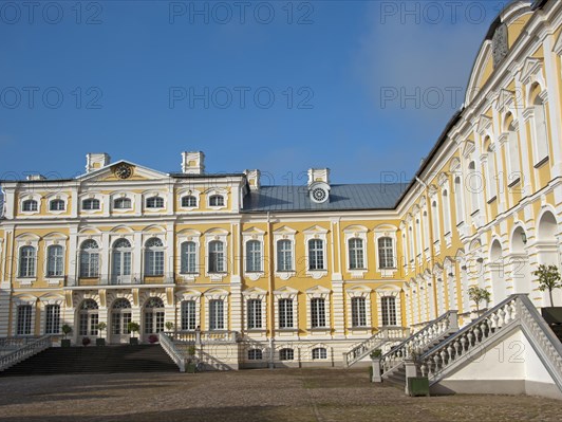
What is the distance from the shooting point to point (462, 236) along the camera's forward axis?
25362 mm

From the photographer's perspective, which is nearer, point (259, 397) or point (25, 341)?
point (259, 397)

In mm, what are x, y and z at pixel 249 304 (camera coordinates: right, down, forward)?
(-1762, 5254, 39513)

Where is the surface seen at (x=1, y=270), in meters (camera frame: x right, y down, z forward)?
(-16.09, 3.41, 40.09)

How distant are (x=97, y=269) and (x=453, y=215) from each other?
2176cm

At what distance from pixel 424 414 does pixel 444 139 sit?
15.8m

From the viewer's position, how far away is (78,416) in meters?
13.7

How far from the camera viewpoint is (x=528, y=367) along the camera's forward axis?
53.2 ft

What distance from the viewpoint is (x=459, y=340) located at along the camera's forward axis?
57.8 ft

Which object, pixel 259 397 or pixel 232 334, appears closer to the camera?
pixel 259 397

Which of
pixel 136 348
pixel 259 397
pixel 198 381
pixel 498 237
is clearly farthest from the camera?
pixel 136 348

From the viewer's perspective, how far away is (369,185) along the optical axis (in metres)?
44.3

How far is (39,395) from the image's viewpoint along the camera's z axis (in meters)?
19.7

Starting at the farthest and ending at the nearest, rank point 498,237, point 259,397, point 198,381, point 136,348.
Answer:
point 136,348 > point 198,381 > point 498,237 > point 259,397

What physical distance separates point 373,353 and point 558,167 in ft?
41.7

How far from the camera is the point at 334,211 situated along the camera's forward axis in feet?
132

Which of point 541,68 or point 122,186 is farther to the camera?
point 122,186

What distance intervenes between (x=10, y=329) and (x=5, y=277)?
2.96 m

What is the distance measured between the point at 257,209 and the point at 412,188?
32.7ft

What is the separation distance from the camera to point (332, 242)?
40195 mm

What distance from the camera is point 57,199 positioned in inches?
1599

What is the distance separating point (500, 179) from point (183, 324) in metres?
22.7

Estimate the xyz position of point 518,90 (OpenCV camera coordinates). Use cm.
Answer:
(645, -328, 1911)
